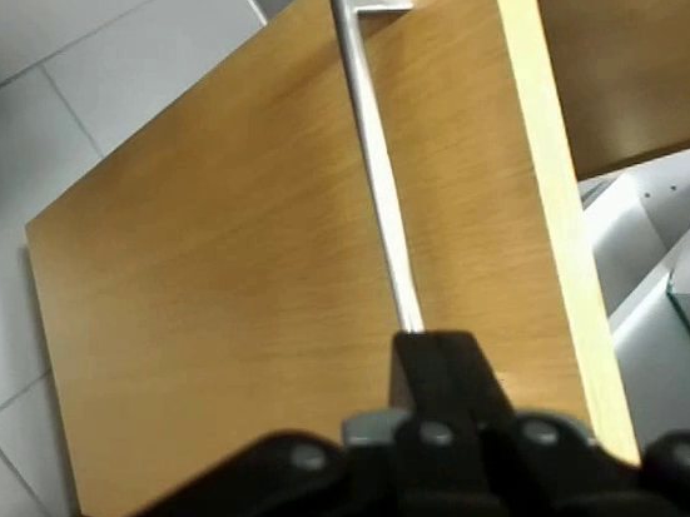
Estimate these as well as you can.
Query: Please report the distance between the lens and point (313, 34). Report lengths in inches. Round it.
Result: roughly 17 inches
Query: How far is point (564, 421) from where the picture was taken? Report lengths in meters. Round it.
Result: roughly 0.13 meters
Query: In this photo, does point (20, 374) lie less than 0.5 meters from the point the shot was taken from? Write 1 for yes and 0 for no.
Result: 0
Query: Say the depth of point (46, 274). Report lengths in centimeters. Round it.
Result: roughly 77 centimeters
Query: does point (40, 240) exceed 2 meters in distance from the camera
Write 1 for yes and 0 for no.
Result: 0
